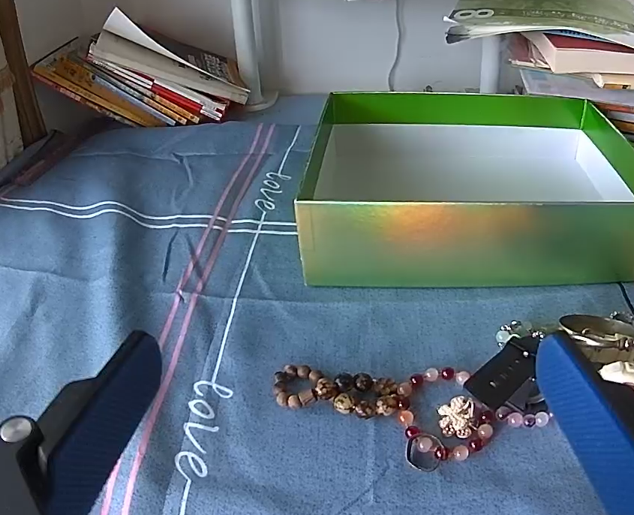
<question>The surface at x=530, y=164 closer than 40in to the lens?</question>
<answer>Yes.</answer>
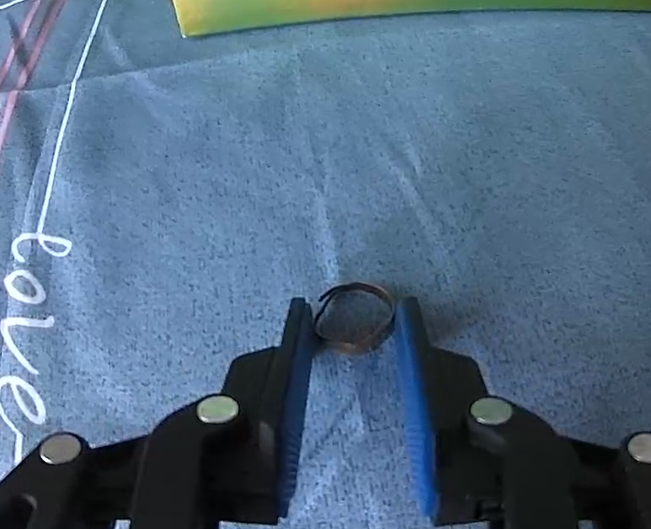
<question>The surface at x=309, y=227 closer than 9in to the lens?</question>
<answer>Yes.</answer>
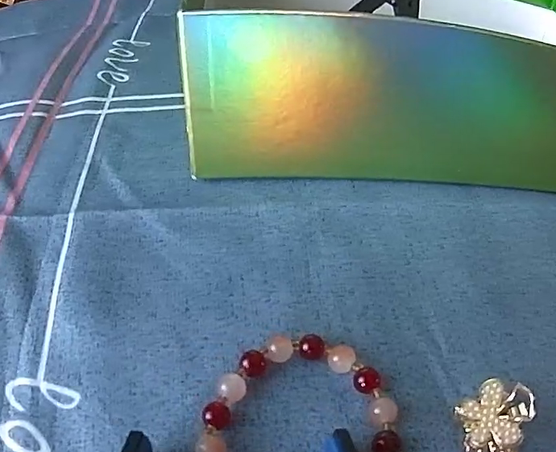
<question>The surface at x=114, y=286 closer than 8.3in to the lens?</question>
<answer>Yes.</answer>
